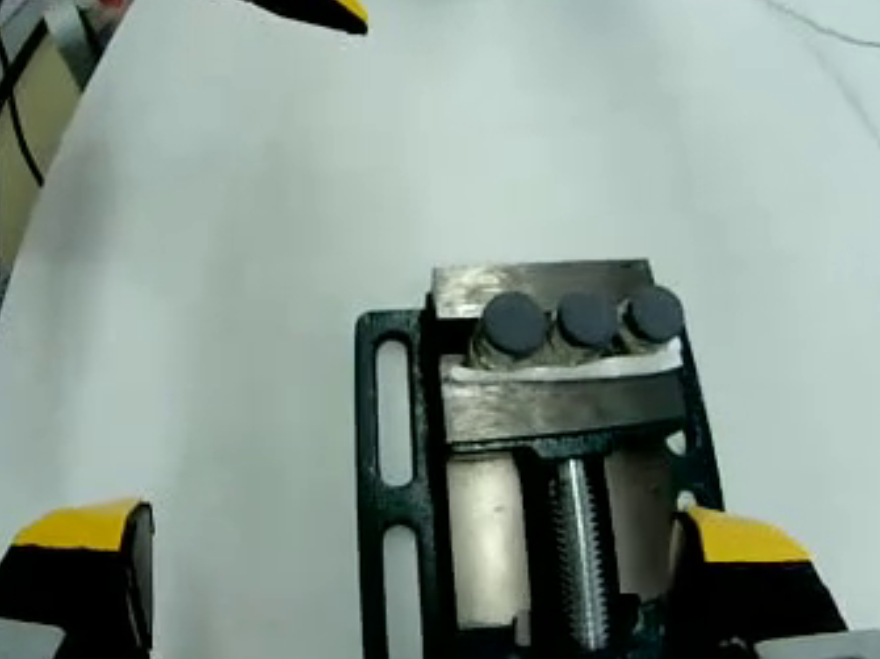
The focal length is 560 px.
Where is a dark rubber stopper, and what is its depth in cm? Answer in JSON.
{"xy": [516, 326], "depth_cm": 15.2}
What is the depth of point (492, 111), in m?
0.288
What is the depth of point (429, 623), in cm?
15.8
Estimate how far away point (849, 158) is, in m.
0.276
